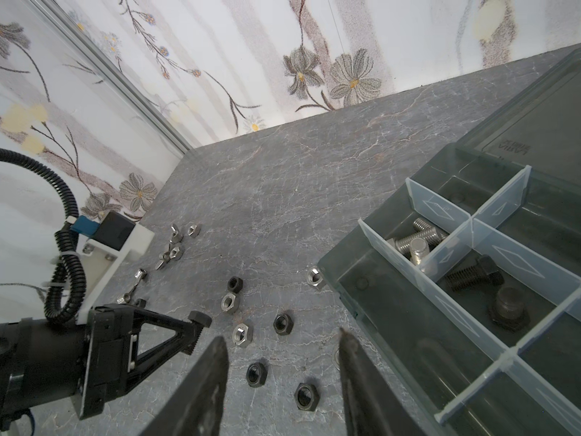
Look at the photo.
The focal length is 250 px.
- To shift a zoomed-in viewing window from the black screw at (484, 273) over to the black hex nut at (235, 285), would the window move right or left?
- Left.
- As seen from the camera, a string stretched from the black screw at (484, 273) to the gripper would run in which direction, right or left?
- Left.
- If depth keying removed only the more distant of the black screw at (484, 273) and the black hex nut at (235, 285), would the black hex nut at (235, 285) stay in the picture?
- No.
